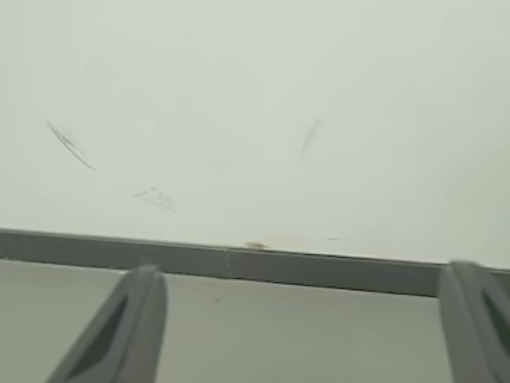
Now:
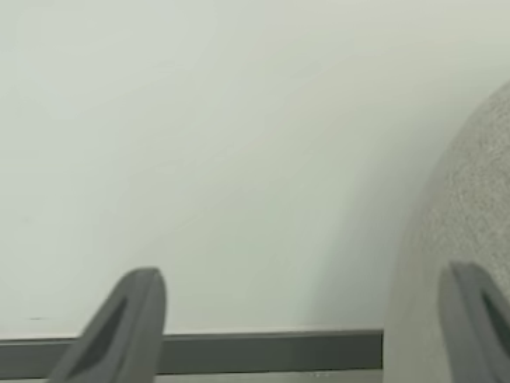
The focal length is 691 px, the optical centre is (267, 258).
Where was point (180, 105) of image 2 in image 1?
[492, 78]
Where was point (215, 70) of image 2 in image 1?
out of view
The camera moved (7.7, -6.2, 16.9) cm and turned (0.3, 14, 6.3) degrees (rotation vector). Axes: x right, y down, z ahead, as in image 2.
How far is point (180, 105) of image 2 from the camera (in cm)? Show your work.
Match in image 1: (492, 78)
Lens distortion: small
Corrected for the turn = (492, 78) rotated by (-0.3, -14, -6.3) degrees = (296, 76)
Disparity in x = 296 - 180 = 116 px
Pixels from centre = 296 - 267 = 29 px
Depth = (focal length * move right - pixels from centre * move ahead) / disparity = (691 * 7.7 - 29 * 16.9) / 116 = (5320.7 - 490.1) / 116 = 4830.6 / 116 = 41.6 cm
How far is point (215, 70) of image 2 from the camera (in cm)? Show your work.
Match in image 1: out of view, so can't triangulate
Estimated depth ≈ 39.8 cm
